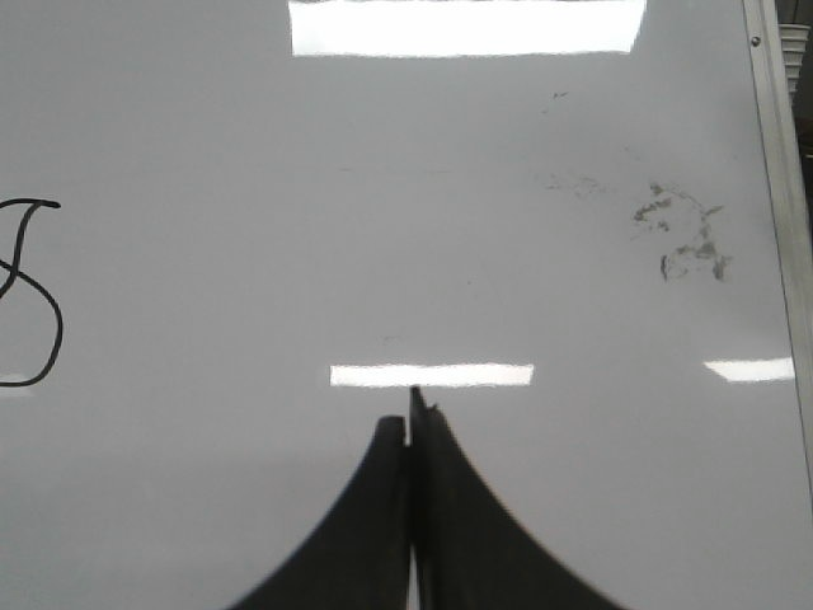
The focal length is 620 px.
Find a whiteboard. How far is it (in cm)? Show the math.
Location: (277, 216)
Edge pixels: (60, 304), (785, 304)
Size in pixels = 785 - 60 = 725 px
Physical size: about 40.1 cm
Depth = focal length * physical size / size in pixels = 620 * 40.1 / 725 = 34.3 cm
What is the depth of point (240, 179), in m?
0.361
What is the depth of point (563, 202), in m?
0.363
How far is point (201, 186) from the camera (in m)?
0.360
